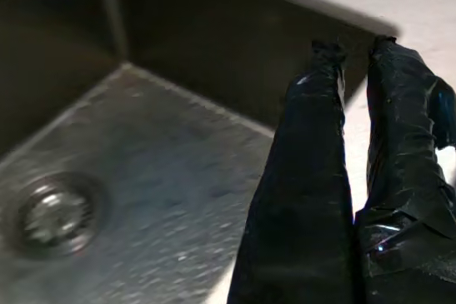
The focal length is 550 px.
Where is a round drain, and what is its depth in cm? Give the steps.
Position in the image: (57, 216)
Endpoints: (9, 221), (104, 208)
Size in the image = sqrt((104 - 9)**2 + (221 - 208)**2) = 96 px
Real size ~ 10.1 cm
Distance from the camera = focal length * real size / size in the image = 550 * 10.1 / 96 = 57.9 cm
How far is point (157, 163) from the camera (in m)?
0.65
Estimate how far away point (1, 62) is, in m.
0.59
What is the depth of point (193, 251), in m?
0.58
